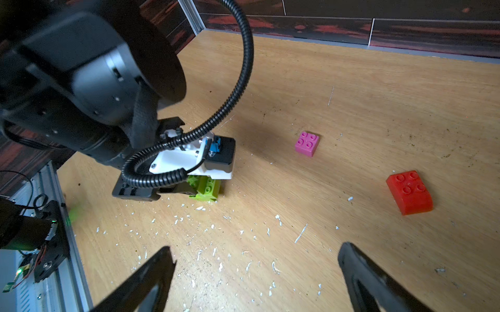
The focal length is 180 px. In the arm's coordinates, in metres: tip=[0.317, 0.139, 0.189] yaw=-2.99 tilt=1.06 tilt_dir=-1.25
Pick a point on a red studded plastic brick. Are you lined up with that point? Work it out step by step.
Red studded plastic brick: at (410, 193)
Spot straight below the gripper: (291, 267)
Error right in the image ≈ 0.160 m
Error up in the image ≈ 0.074 m
Image right, in the arm's axes = (cos(yaw), sin(yaw)) = (cos(-2.99), sin(-2.99)) = (-0.989, -0.151)
Image up, in the arm's axes = (-sin(yaw), cos(yaw)) = (0.151, -0.989)
Move = error right × image right + error up × image up = 0.160 × (-0.989, -0.151) + 0.074 × (0.151, -0.989) = (-0.147, -0.097) m
New position = tip + move = (0.317, 0.139) + (-0.147, -0.097) = (0.170, 0.042) m
Length of the move = √((-0.147)² + (-0.097)²) = 0.176 m
Lined up (within 0.02 m)? 0.176 ≥ 0.02, so no
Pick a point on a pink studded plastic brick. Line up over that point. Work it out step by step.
Pink studded plastic brick: at (306, 145)
Spot straight below the gripper: (291, 267)
Error right in the image ≈ 0.047 m
Error up in the image ≈ 0.164 m
Image right, in the arm's axes = (cos(yaw), sin(yaw)) = (cos(-2.99), sin(-2.99)) = (-0.989, -0.151)
Image up, in the arm's axes = (-sin(yaw), cos(yaw)) = (0.151, -0.989)
Move = error right × image right + error up × image up = 0.047 × (-0.989, -0.151) + 0.164 × (0.151, -0.989) = (-0.022, -0.169) m
New position = tip + move = (0.317, 0.139) + (-0.022, -0.169) = (0.295, -0.030) m
Length of the move = √((-0.022)² + (-0.169)²) = 0.170 m
Lined up before the move (within 0.02 m)? 0.170 ≥ 0.02, so no
